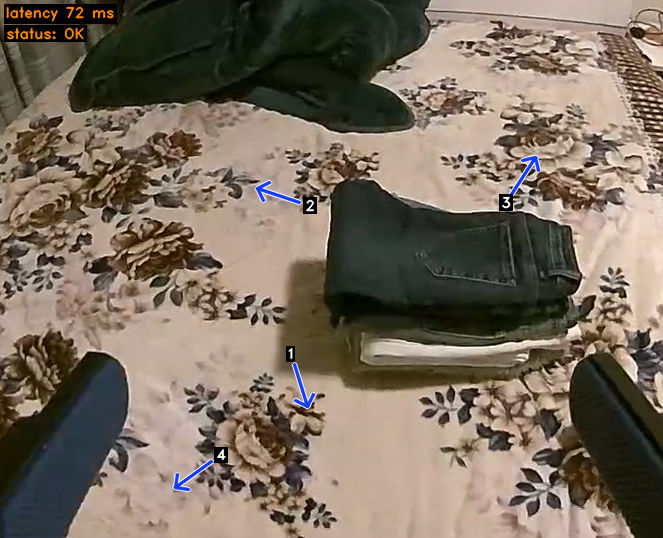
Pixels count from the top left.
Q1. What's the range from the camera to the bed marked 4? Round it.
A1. 66 centimeters

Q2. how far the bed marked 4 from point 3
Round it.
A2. 92 centimeters

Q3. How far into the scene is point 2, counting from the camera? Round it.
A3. 105 centimeters

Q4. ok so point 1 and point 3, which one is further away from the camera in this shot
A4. Point 3

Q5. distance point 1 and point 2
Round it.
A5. 47 centimeters

